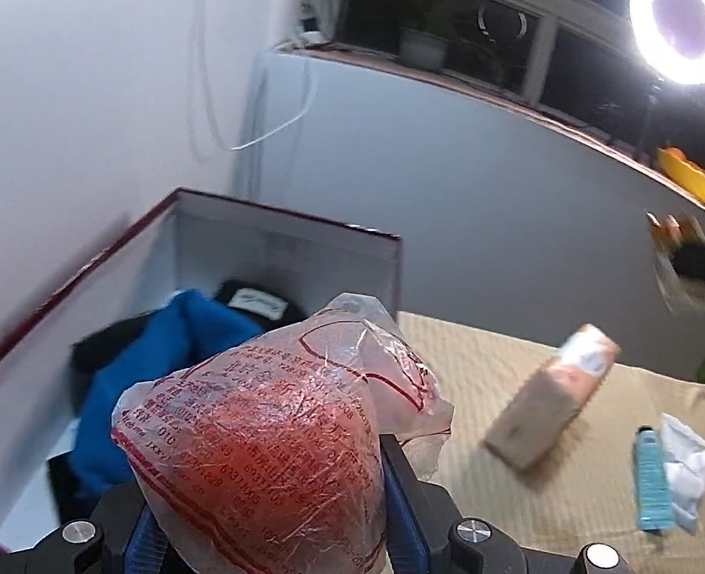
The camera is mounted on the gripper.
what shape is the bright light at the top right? It's shaped like a ring.
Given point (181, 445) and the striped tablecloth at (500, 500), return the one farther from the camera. striped tablecloth at (500, 500)
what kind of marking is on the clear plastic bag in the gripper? red printed text and lines
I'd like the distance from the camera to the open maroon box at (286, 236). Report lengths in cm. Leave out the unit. 35.2
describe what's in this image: A gripper holds a printed plastic bag with something reddish inside, near an open box of blue and black cloth and a beige-covered surface with a few small items on it.
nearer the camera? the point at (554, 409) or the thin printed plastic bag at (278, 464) thin printed plastic bag
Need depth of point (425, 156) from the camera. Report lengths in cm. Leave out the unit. 69.5
